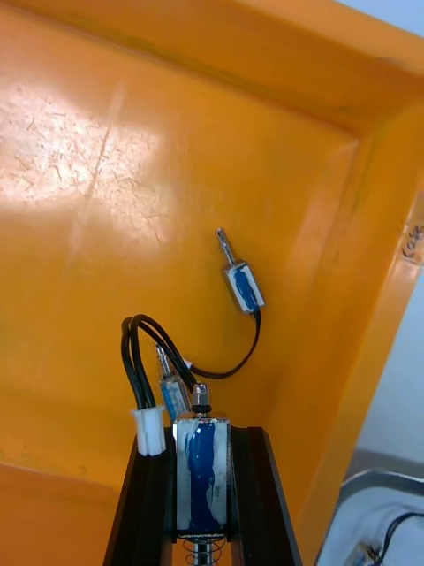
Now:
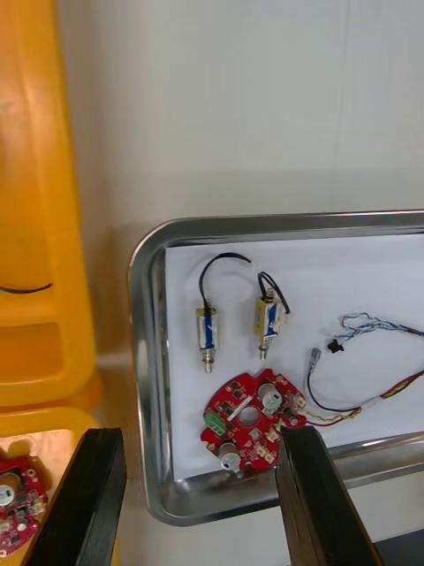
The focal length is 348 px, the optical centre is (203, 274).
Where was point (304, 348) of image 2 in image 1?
out of view
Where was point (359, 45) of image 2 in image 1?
out of view
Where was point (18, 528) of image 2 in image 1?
out of view
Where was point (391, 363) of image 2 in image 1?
out of view
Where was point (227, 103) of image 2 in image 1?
out of view
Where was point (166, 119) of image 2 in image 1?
[390, 362]
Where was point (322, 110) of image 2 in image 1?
out of view
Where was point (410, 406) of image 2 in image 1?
out of view
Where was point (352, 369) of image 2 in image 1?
out of view
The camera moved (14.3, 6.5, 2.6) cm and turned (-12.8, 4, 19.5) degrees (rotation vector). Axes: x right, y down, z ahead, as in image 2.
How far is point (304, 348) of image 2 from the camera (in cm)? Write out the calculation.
Same point in image 1: out of view, so can't triangulate
Depth by eye ≈ 30.1 cm
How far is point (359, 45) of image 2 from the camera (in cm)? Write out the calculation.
Same point in image 1: out of view, so can't triangulate
Depth by eye ≈ 24.4 cm
